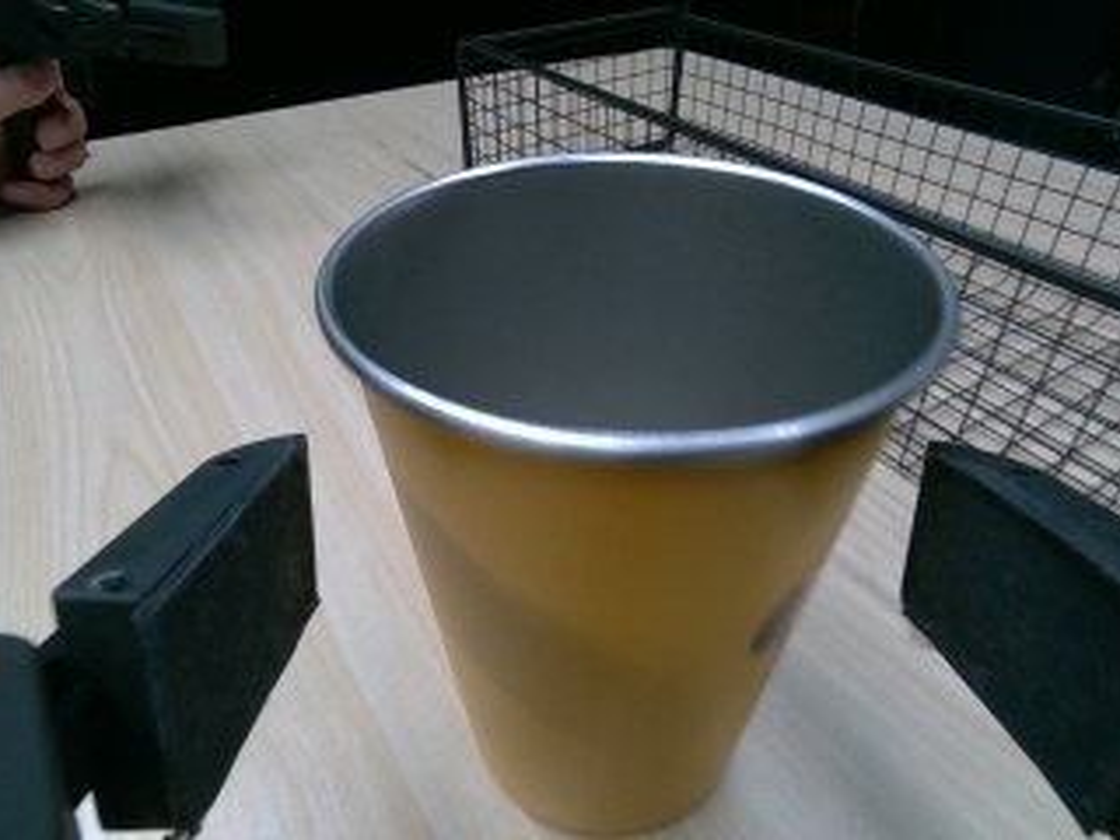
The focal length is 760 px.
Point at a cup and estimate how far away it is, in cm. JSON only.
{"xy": [642, 330], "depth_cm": 15.1}
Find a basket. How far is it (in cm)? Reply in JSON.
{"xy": [1104, 372], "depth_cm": 27.7}
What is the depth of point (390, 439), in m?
0.094
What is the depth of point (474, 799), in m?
0.158
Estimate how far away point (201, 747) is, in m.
0.071
